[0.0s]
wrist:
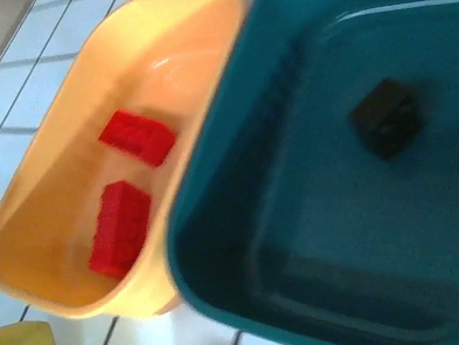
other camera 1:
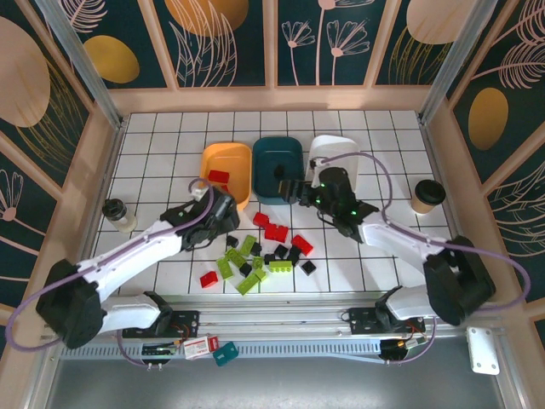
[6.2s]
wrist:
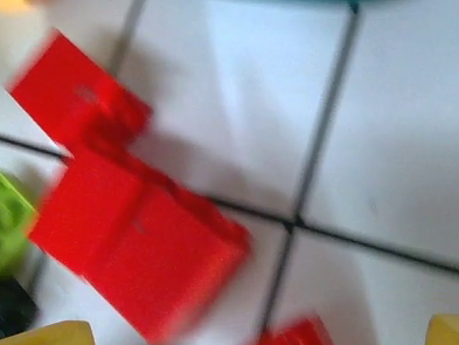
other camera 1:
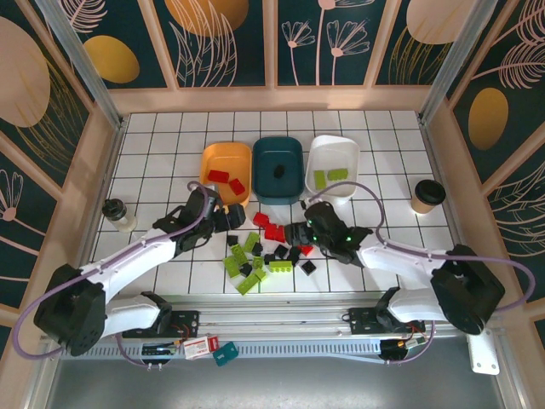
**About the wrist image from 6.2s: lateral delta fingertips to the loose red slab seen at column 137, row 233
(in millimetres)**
37 to the left

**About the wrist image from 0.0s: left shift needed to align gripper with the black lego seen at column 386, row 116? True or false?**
false

